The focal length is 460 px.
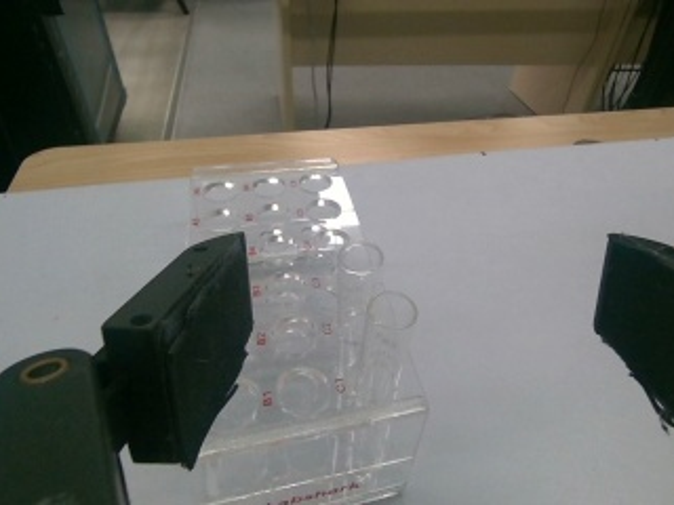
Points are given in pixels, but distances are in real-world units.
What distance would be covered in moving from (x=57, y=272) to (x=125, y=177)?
0.134m

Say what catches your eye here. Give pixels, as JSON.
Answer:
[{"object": "clear acrylic rack", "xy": [291, 306]}]

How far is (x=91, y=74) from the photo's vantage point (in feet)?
4.843

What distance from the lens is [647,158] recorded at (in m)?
0.411

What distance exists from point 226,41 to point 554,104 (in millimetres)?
1814

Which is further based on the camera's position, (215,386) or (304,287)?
(304,287)

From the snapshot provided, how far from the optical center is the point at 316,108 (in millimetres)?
1688

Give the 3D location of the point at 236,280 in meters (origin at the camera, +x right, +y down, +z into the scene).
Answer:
(-0.019, 0.006, 0.091)

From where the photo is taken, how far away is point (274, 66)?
2.342 metres

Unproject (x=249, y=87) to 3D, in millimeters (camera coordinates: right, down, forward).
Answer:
(-399, -765, 2142)

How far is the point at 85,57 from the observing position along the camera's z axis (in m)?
1.436

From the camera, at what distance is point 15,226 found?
32.1 centimetres

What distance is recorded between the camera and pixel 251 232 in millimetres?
214

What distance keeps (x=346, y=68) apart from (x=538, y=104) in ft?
3.118

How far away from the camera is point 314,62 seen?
144.7 centimetres

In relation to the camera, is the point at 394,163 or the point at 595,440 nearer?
the point at 595,440

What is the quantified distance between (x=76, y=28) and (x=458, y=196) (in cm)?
147.0
